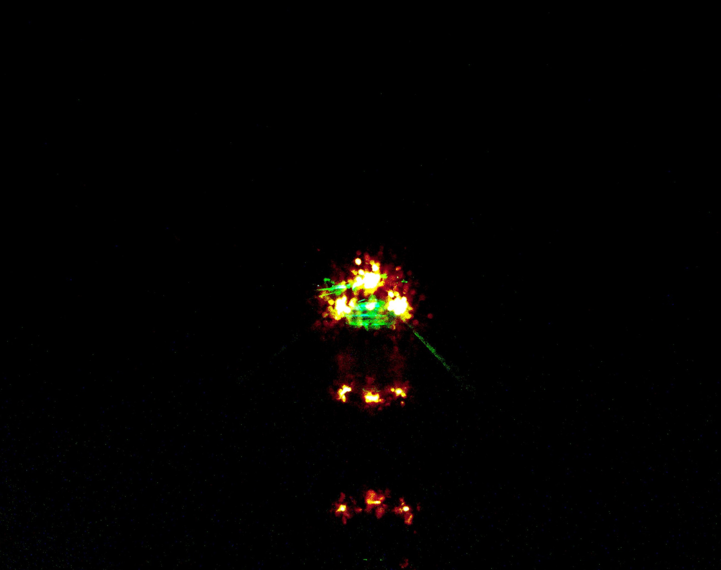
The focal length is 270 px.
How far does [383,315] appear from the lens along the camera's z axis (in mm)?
7294

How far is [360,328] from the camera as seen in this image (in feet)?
24.1

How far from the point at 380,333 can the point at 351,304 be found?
1105mm

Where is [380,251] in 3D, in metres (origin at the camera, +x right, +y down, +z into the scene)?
(0.42, -0.86, 7.39)

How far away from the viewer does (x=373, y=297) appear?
735 centimetres

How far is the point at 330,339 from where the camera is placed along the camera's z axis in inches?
296

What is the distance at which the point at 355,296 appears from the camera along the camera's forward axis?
288 inches

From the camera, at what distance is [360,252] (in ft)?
24.0

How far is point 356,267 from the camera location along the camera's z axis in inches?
291

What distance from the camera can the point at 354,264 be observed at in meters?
7.41

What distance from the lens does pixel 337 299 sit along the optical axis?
292 inches

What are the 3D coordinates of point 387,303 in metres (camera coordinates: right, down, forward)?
(0.61, 0.53, 7.35)

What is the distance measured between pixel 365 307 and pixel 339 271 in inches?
46.8

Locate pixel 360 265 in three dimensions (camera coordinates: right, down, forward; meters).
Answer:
(-0.15, -0.49, 7.37)
